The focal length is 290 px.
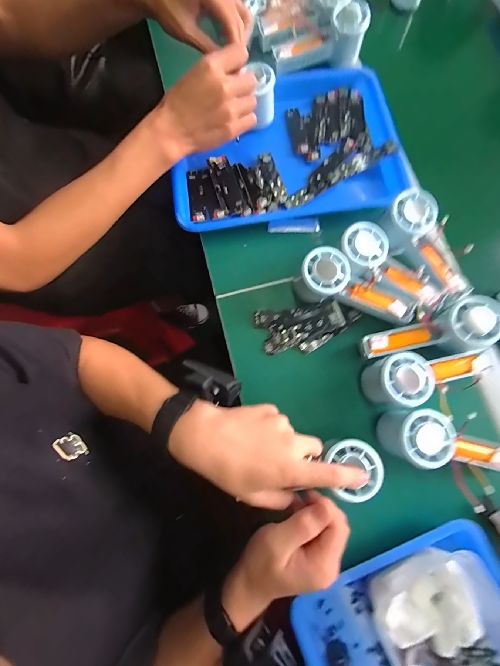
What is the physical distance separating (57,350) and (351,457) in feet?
1.083

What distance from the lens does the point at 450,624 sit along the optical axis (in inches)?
11.25

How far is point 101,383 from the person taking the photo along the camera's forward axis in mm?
314

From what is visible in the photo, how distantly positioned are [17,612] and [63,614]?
3.5 centimetres

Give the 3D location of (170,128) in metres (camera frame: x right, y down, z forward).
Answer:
(-0.096, -0.247, 0.348)

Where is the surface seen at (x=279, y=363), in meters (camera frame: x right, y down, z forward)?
(0.042, 0.044, 0.420)

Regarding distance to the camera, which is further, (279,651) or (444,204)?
(444,204)

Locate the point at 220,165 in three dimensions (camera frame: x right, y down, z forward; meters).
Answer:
(-0.044, -0.249, 0.430)

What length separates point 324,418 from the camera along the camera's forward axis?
1.242ft

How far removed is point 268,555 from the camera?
0.851 feet

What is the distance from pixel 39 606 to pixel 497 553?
1.392 ft

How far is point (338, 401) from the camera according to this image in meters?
0.380

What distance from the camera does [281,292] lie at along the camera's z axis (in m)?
0.410

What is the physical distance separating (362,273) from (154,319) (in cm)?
55.2

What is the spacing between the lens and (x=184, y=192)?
1.372 ft

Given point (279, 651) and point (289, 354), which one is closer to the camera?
point (279, 651)

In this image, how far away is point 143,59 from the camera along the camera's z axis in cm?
58.7

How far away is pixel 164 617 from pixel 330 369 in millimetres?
358

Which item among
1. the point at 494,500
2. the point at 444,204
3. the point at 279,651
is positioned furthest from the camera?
the point at 444,204

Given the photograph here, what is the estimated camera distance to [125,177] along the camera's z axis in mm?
346

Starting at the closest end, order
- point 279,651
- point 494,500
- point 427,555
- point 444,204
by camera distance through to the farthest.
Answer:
1. point 279,651
2. point 427,555
3. point 494,500
4. point 444,204

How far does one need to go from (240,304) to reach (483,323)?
29.6 cm

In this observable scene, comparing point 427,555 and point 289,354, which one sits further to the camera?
point 289,354
